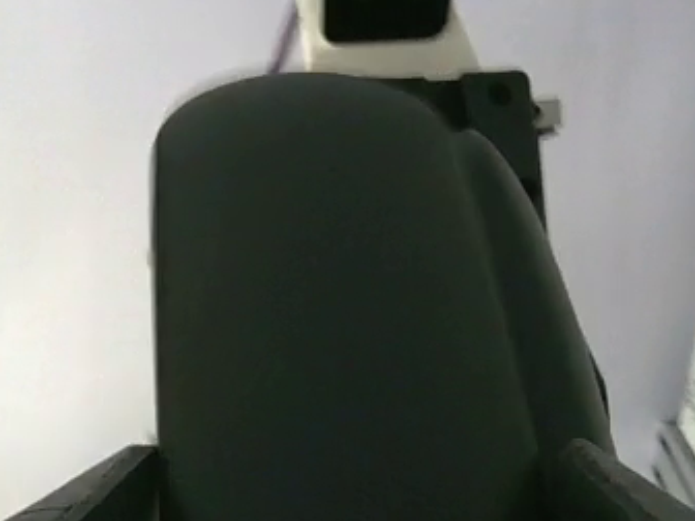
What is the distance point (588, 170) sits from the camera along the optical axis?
718 mm

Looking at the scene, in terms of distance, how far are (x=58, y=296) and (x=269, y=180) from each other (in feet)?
2.301

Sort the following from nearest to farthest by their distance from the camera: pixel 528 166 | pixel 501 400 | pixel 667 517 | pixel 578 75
pixel 667 517
pixel 501 400
pixel 528 166
pixel 578 75

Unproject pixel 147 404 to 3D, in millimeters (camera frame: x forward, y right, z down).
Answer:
(821, -184, 134)

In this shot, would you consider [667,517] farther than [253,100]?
No

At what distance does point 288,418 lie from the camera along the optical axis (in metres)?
0.131

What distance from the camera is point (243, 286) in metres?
0.143

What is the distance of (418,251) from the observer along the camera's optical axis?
14.4cm

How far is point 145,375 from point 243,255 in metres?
0.698

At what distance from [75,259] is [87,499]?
71.2cm

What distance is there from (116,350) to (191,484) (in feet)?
2.323

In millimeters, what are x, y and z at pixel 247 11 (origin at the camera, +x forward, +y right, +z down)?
(723, -78, -193)

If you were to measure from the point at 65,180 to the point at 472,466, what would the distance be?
709 millimetres

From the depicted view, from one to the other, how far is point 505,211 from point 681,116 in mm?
590

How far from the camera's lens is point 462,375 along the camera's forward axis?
13.5 cm

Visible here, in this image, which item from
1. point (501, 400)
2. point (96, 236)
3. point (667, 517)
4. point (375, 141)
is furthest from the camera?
point (96, 236)

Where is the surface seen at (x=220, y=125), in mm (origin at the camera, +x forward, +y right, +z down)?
(162, -22, -24)

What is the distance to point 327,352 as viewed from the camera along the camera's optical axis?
0.135 m

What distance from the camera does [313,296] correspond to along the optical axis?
0.140 m

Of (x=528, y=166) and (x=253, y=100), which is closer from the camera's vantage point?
(x=253, y=100)

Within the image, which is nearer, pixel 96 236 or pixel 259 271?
pixel 259 271

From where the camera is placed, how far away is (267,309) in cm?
14.0

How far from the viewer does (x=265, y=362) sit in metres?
0.135
